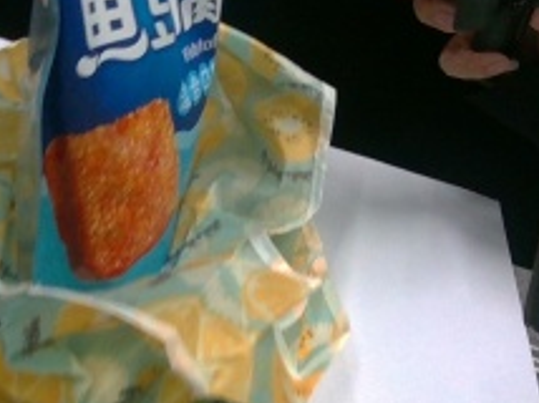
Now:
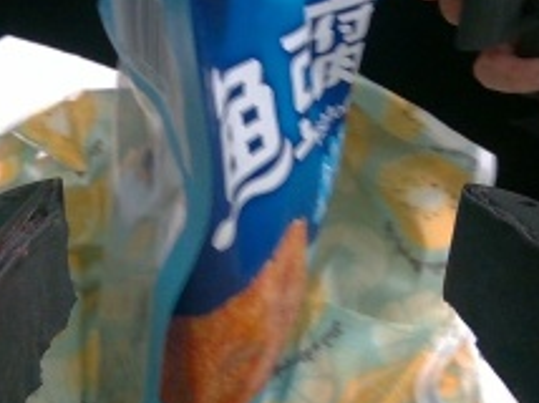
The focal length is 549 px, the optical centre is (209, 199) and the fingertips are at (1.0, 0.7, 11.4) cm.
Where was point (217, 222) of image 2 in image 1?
[79, 56]
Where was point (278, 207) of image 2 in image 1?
[138, 76]
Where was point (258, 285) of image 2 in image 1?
[124, 128]
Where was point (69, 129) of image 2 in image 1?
[9, 75]
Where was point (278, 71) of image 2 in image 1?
out of view
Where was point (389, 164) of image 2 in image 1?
[262, 102]
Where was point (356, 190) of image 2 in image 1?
[243, 131]
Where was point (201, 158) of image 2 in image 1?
[63, 7]
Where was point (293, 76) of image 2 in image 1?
out of view
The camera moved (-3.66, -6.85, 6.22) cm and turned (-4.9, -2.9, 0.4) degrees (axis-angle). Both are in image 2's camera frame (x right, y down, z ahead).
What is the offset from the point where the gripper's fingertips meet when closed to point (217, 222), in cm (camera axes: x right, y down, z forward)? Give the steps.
In image 1: (79, 56)
Lens distortion: small
Corrected for the turn = (79, 56) rotated by (4.9, 2.9, -0.4) degrees = (104, 7)
Disparity in y = 7 − 222 = -215 px
Pixels from centre = 7 − 199 = -192 px
Depth = (focal length × move down − pixels from centre × move ahead) ÷ disparity = (549 × (-6.85) − (-192) × 6.22) ÷ (-215) = (-3760.65 − (-1194.24)) ÷ (-215) = -2566.41 ÷ (-215) = 11.9 cm
Right of the camera = (x − centre x) × depth ÷ focal length = (217 − 209) × 11.9 ÷ 549 = 0.2 cm
Down from the camera = (y − centre y) × depth ÷ focal length = (222 − 199) × 11.9 ÷ 549 = 0.5 cm
Offset = (right, down, depth) − fingertips = (0.2, 0.5, 11.9) − (1.0, 0.7, 11.4) = (-0.8, -0.2, 0.5) cm
Between the fingers? maybe
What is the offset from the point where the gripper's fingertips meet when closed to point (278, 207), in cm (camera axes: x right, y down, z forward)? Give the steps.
In image 1: (138, 76)
Lens distortion: small
Corrected for the turn = (138, 76) rotated by (4.9, 2.9, -0.4) degrees = (164, 27)
Disparity in y = 27 − 207 = -180 px
Pixels from centre = 27 − 199 = -172 px
Depth = (focal length × move down − pixels from centre × move ahead) ÷ disparity = (549 × (-6.85) − (-172) × 6.22) ÷ (-180) = (-3760.65 − (-1069.84)) ÷ (-180) = -2690.81 ÷ (-180) = 14.9 cm
Right of the camera = (x − centre x) × depth ÷ focal length = (278 − 209) × 14.9 ÷ 549 = 1.9 cm
Down from the camera = (y − centre y) × depth ÷ focal length = (207 − 199) × 14.9 ÷ 549 = 0.2 cm
Offset = (right, down, depth) − fingertips = (1.9, 0.2, 14.9) − (1.0, 0.7, 11.4) = (0.9, -0.5, 3.5) cm
Between the fingers? no
